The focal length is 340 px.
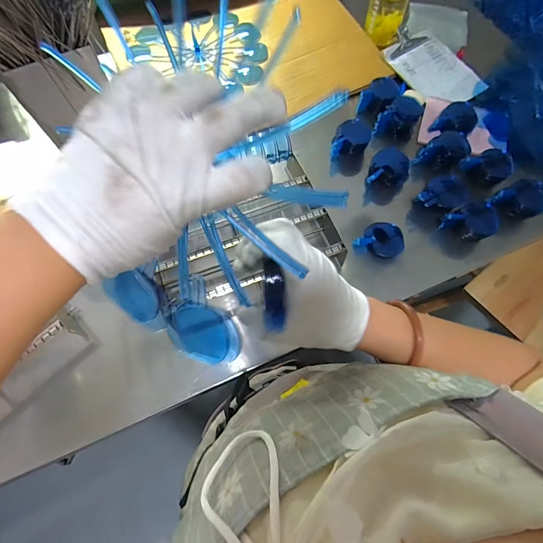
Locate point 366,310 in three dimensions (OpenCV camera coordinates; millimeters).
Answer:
(87, 35, 314)

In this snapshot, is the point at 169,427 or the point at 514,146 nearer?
the point at 514,146

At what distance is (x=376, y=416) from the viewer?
223 mm

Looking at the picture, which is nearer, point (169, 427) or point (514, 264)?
point (514, 264)

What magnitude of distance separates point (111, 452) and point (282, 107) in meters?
1.31

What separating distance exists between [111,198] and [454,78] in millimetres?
897

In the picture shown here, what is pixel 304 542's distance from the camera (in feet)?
0.56

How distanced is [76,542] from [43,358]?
95.7 cm

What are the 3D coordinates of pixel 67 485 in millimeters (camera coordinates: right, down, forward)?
(-679, 714, 1143)

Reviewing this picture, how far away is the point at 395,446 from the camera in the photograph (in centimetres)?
20.2

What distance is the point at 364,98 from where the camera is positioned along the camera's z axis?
74.5 centimetres

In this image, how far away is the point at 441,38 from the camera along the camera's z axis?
0.84 m

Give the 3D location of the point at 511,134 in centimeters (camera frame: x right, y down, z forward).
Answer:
(51.3, -29.3, 73.2)

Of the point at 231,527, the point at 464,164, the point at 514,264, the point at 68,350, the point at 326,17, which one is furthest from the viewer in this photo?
the point at 326,17

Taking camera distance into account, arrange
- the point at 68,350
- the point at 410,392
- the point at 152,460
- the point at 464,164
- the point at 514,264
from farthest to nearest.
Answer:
the point at 152,460 → the point at 514,264 → the point at 464,164 → the point at 68,350 → the point at 410,392

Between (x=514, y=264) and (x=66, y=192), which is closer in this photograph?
(x=66, y=192)

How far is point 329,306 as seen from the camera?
291 millimetres

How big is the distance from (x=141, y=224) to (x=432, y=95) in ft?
2.71

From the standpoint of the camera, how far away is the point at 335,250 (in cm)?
55.8

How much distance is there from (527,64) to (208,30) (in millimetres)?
770

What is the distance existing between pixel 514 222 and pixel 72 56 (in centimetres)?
84.2

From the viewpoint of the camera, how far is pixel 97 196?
0.19 metres

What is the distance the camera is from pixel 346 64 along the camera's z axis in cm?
81.0
